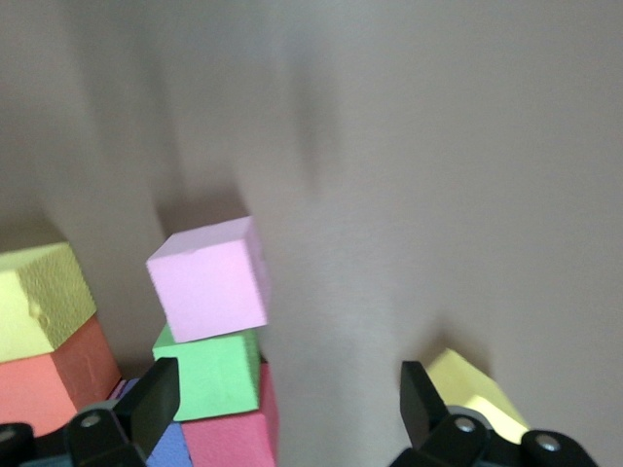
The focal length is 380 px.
How much farther forward along the approach axis is the green block seen at [219, 367] than the fingertips?
7.9 centimeters
How much farther forward along the approach axis is the pink block seen at [245, 438] than the fingertips?
9.2 centimeters
How much farther forward along the approach axis is the pink foam cube seen at [208, 272] than the fingertips?
6.7 centimeters
Do we move right or left to line up with the green block seen at [219, 367]?
left
